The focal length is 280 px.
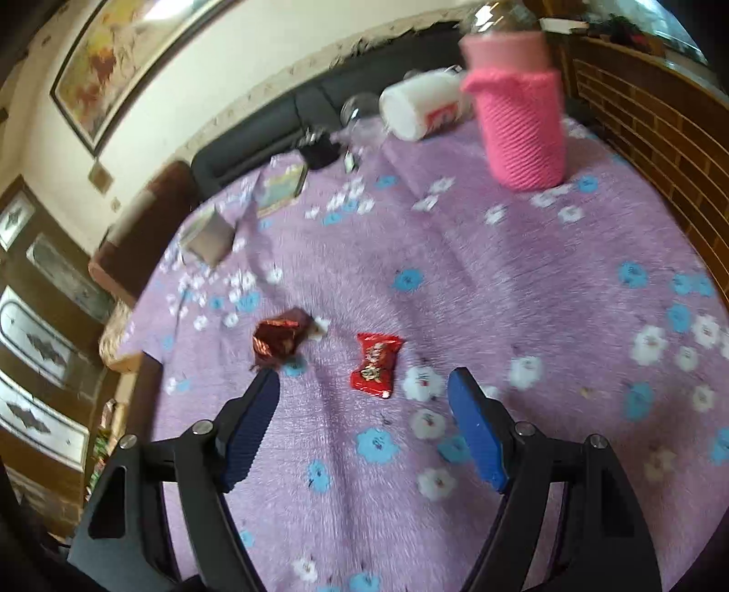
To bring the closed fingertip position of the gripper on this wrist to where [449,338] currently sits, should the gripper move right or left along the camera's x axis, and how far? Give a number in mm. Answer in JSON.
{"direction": "right", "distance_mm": 54}

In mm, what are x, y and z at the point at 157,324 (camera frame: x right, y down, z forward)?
(-348, 40, 384)

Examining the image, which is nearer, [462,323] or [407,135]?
[462,323]

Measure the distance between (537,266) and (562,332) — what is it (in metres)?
0.052

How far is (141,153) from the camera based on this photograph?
137.6 centimetres

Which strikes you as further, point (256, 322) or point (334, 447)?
point (256, 322)

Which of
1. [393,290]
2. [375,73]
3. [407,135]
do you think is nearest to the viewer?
[393,290]

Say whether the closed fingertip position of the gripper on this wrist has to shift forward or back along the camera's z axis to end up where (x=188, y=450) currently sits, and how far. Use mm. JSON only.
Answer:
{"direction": "back", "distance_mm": 69}

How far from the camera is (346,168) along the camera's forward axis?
14.85 inches

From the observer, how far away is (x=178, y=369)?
0.944ft

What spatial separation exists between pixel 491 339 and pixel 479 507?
0.100 meters

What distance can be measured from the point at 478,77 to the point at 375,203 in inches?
6.91

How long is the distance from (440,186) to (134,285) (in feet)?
5.029

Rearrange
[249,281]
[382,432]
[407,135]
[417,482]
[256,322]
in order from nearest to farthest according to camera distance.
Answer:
[417,482] < [382,432] < [256,322] < [249,281] < [407,135]

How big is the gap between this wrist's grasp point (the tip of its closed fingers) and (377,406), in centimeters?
5.1

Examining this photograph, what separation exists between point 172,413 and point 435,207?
0.361 metres

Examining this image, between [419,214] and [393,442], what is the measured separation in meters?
0.196

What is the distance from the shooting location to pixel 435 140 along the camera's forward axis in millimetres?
319

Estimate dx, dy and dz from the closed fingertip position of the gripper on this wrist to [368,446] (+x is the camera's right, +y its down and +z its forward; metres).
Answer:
(0.003, 0.053, 0.026)

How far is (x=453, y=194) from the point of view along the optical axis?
0.811ft

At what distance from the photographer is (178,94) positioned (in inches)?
43.39

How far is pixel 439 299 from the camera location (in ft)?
0.631

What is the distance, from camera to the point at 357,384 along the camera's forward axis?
0.181 metres

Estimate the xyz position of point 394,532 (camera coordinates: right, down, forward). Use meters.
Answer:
(0.018, 0.130, 0.116)

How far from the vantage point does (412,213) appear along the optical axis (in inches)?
10.12

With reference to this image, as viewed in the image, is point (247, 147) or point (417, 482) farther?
point (247, 147)

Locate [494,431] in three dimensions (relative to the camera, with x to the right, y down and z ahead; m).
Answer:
(0.040, 0.039, 0.071)
